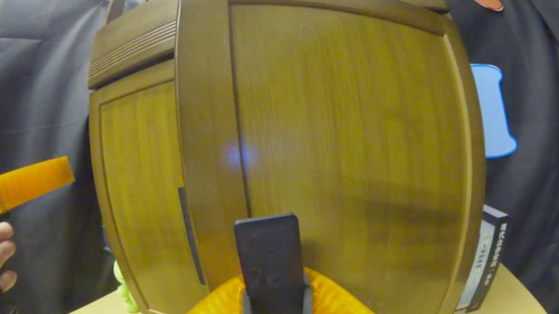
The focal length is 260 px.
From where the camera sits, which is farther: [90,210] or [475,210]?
[90,210]

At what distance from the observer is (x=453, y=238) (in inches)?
7.90

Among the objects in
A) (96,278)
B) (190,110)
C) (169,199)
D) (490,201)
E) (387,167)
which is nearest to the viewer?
(190,110)

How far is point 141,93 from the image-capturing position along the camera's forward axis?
0.972ft

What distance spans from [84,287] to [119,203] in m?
0.776

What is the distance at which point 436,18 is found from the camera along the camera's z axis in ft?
0.598

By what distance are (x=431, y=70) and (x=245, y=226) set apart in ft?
0.693

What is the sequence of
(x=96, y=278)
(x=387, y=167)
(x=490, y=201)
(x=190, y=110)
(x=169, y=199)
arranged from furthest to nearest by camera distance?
1. (x=96, y=278)
2. (x=490, y=201)
3. (x=169, y=199)
4. (x=387, y=167)
5. (x=190, y=110)

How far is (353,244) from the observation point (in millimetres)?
177

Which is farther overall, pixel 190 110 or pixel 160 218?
pixel 160 218

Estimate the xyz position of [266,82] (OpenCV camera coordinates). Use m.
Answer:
(-0.009, -0.057, 0.162)

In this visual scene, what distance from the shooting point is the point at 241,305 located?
0.094 m

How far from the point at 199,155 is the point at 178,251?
0.241m

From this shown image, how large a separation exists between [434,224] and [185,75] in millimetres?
244

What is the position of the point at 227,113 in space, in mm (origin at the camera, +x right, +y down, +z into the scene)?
(-32, -31, 150)

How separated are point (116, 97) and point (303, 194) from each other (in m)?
0.325

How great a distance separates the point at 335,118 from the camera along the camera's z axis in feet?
0.562

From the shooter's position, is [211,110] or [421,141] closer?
[211,110]

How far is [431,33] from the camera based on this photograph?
18.3 centimetres

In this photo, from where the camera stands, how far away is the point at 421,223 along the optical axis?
19.0 centimetres

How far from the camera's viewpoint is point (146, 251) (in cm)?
32.6

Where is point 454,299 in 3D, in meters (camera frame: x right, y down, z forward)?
(0.226, 0.201, 0.211)

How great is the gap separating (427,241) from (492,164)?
0.541 meters
